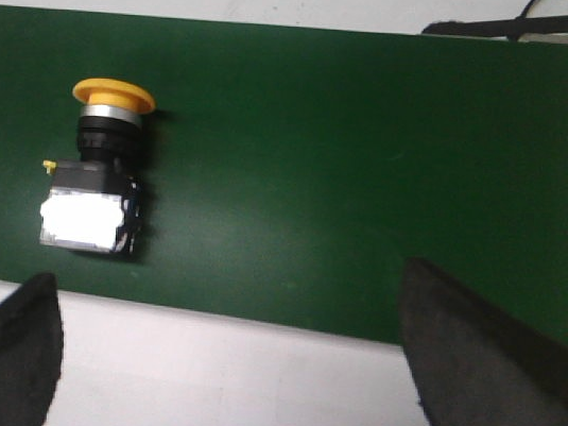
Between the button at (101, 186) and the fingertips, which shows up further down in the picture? The fingertips.
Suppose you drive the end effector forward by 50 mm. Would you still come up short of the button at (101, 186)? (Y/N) Y.
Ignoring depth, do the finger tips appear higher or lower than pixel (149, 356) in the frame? Higher.
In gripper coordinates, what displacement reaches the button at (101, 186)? 6.0 cm to the left, 2.3 cm down and 12.1 cm forward.
